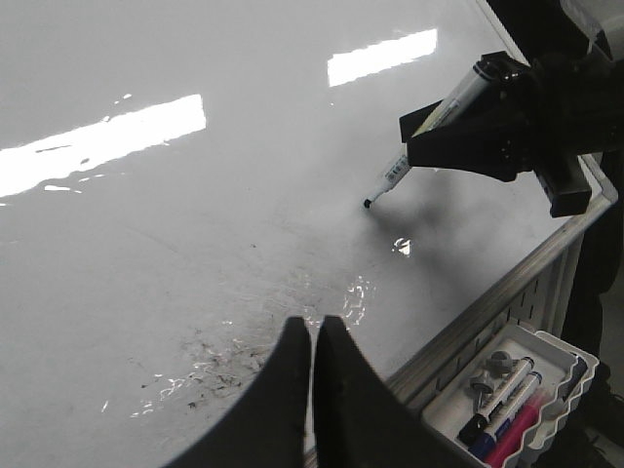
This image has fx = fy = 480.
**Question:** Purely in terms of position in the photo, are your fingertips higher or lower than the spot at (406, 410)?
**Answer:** The fingertips are higher in the photo.

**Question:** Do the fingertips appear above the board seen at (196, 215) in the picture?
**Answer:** No.

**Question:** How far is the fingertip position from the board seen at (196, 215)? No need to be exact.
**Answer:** Estimated at 20 centimeters.

